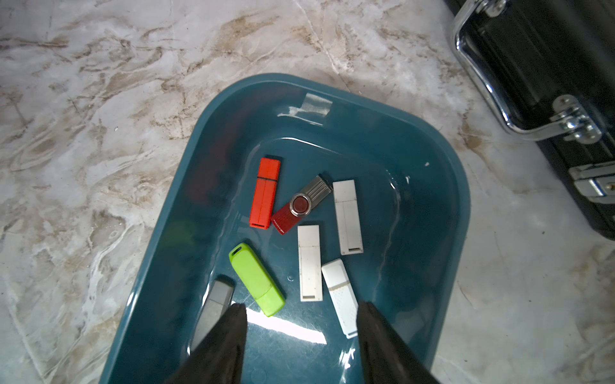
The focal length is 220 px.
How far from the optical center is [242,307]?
90 millimetres

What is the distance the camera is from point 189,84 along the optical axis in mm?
203

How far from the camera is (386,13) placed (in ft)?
0.650

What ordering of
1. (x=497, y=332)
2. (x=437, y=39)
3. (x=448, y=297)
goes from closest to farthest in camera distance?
(x=448, y=297), (x=497, y=332), (x=437, y=39)

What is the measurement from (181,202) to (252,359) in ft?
0.440

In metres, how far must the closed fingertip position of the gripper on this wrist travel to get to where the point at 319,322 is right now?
0.095

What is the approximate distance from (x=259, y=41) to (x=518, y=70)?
0.699 ft

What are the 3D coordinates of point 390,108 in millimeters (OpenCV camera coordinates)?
(50, -44, 123)

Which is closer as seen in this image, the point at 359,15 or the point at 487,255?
the point at 487,255

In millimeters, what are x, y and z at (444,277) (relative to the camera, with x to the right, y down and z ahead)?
(76, 43, 115)

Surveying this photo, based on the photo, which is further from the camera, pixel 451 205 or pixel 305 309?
pixel 305 309

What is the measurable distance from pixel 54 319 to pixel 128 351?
0.434ft

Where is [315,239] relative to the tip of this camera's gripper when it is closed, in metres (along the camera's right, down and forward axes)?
(0.009, -0.014, 0.081)

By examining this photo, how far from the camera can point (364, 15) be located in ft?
0.653

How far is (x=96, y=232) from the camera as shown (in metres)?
0.195

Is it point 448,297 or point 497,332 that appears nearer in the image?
point 448,297

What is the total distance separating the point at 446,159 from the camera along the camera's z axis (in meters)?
0.119

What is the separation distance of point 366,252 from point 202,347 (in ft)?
0.454

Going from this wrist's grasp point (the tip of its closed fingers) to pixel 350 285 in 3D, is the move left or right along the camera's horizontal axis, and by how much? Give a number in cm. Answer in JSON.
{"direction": "right", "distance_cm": 3.7}

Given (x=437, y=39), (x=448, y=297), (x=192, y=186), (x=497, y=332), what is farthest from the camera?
(x=437, y=39)

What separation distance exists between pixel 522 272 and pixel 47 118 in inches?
17.43

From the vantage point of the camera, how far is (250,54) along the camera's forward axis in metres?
0.202

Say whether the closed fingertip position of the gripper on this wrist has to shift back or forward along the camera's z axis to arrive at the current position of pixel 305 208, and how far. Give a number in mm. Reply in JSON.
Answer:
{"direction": "forward", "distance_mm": 79}

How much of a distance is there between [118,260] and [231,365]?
0.584 ft

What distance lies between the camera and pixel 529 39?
0.484 ft

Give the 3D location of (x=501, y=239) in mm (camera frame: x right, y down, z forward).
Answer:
(162, 37, 176)

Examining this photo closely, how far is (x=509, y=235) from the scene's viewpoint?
0.176 meters
